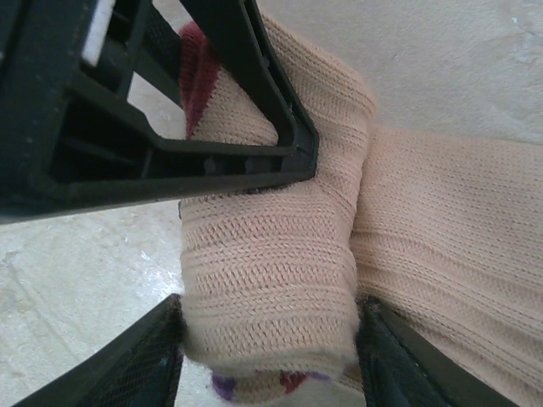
- depth reading for the spot at pixel <289, 157>: 8.5 cm.
- measured depth of the spot at pixel <469, 358>: 8.7 cm.
- the spot at pixel <194, 341> depth: 7.3 cm.
